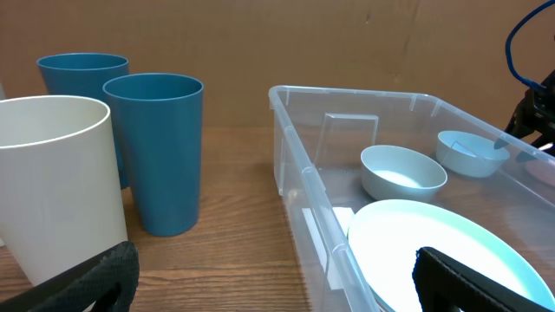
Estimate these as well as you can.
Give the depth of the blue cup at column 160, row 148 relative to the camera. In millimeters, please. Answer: 261 millimeters
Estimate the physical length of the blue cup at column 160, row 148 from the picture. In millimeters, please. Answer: 180 millimeters
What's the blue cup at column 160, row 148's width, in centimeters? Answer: 7.6 centimeters
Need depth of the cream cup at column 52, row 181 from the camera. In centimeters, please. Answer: 16.8 centimeters
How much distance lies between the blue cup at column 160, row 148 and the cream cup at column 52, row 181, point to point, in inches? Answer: 3.9 inches
